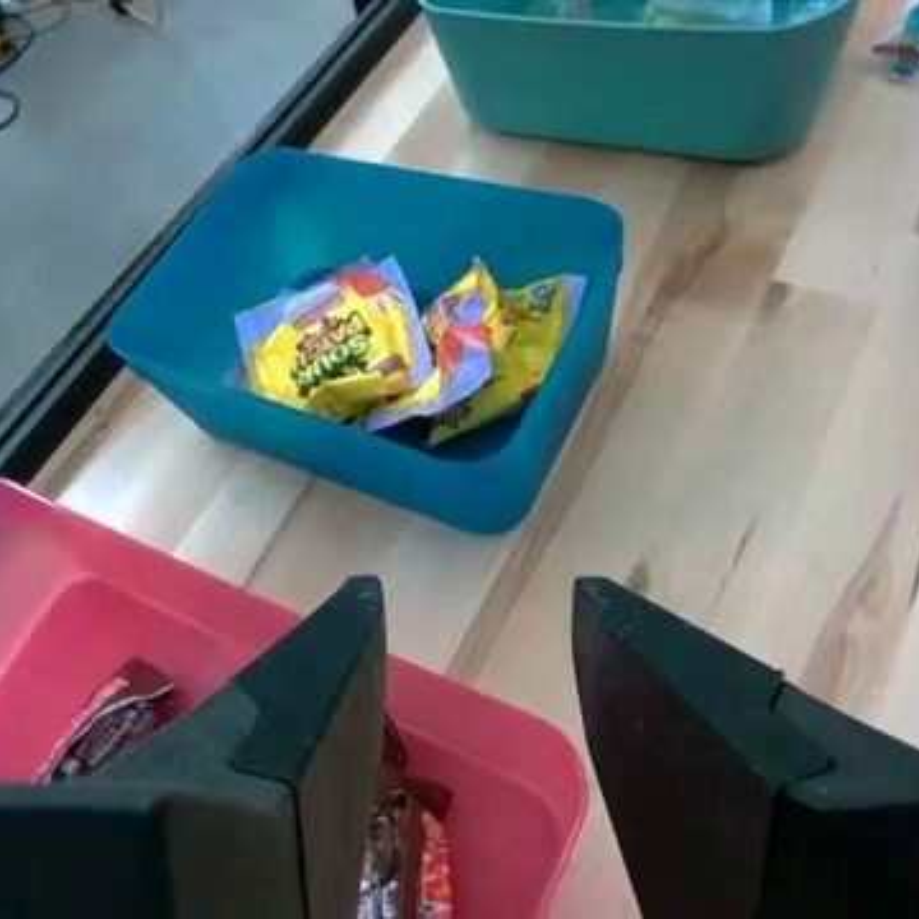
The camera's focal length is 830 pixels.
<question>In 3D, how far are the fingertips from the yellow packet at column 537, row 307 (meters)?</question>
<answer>Around 0.254 meters.</answer>
